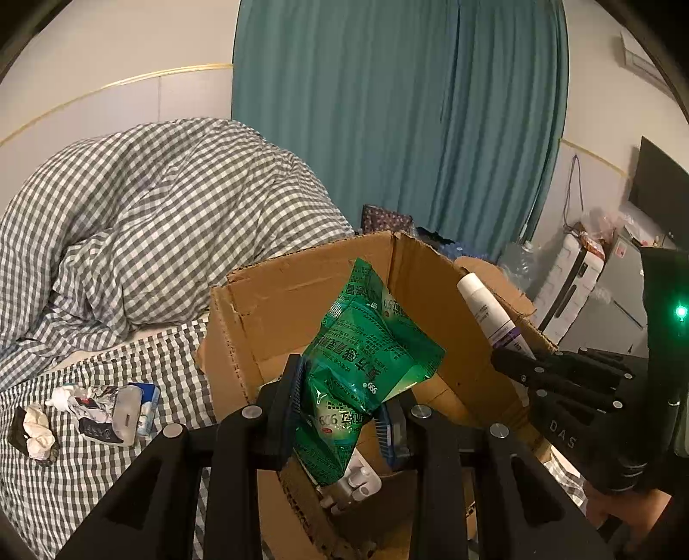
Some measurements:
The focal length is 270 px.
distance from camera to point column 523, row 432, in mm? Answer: 201 millimeters
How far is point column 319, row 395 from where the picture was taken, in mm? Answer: 96 millimeters
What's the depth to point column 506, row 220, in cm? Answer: 158.4 centimeters
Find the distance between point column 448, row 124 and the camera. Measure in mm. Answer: 1627 millimeters
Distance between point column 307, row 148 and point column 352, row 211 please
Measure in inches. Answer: 24.0 inches
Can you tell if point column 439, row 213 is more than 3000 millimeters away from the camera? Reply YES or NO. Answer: NO
